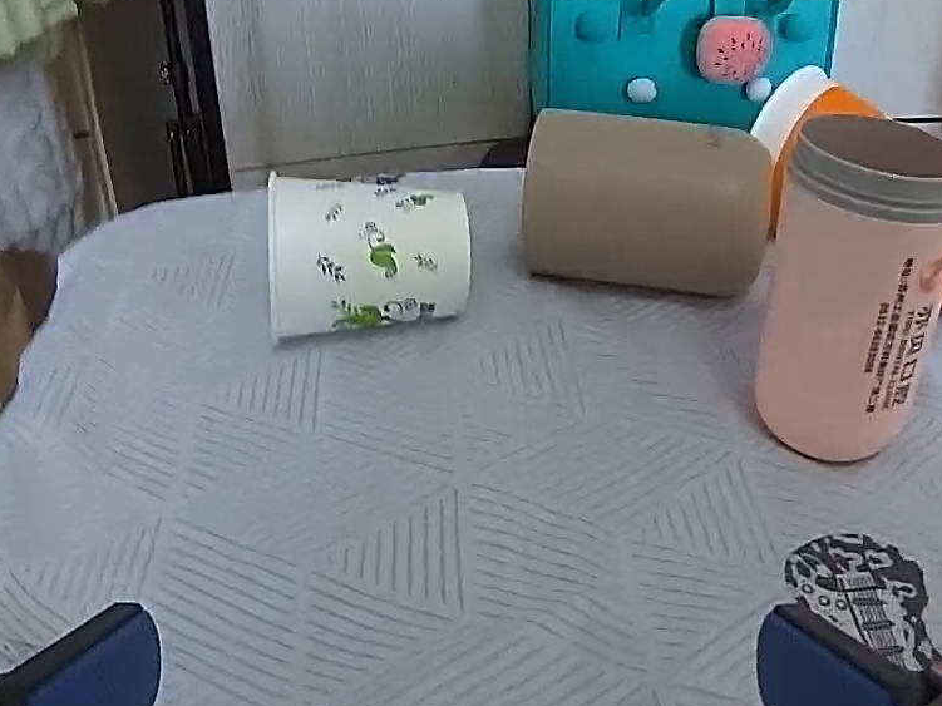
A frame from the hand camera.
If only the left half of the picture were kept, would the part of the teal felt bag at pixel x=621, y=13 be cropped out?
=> Yes
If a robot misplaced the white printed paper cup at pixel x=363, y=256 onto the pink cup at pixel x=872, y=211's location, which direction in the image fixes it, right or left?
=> Left
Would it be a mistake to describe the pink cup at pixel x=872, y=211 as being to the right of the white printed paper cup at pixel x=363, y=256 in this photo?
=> No
